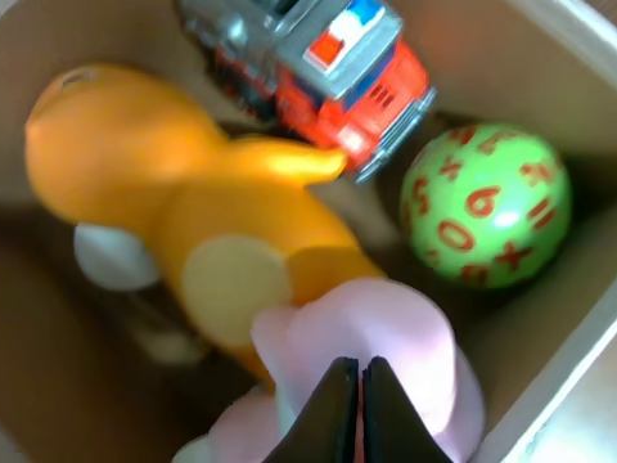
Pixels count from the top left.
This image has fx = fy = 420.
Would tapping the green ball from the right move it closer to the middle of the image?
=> yes
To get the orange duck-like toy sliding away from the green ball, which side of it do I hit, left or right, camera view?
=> right
